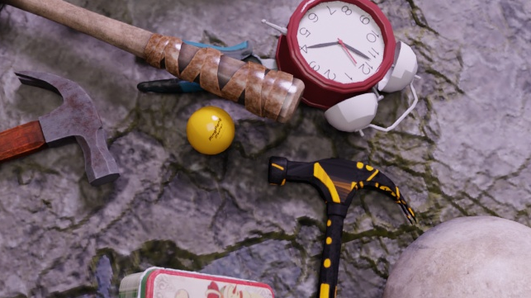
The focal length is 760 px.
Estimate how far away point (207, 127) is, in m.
0.60
